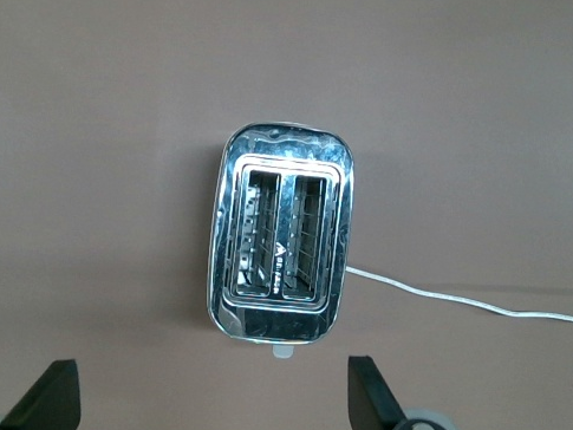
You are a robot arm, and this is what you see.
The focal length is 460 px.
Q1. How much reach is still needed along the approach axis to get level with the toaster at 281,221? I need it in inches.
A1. 13.7 inches more.

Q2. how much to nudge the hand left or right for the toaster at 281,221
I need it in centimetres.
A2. 5.7 centimetres right, more or less.

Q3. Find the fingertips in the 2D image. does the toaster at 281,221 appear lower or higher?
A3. The toaster at 281,221 is higher in the 2D image.

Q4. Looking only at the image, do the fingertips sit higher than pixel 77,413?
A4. Yes.

